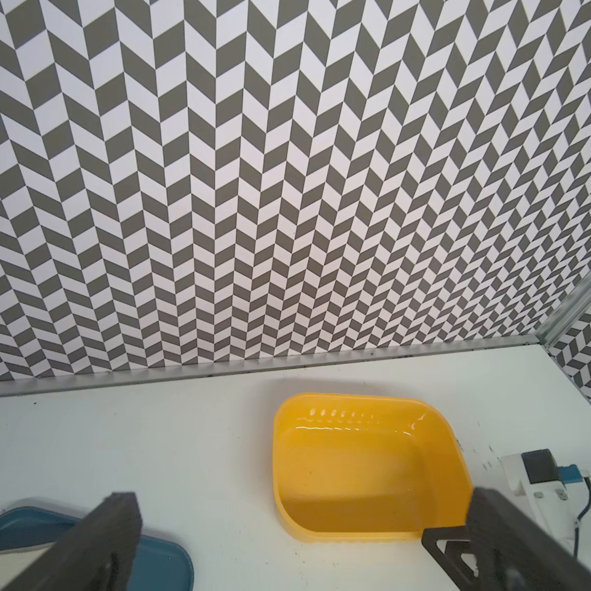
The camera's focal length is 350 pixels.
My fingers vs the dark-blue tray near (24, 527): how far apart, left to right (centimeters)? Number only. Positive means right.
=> -27.1
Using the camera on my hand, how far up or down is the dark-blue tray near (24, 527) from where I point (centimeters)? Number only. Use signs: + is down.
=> +28.8
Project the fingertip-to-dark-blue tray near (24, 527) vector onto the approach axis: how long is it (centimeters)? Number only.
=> 16.1
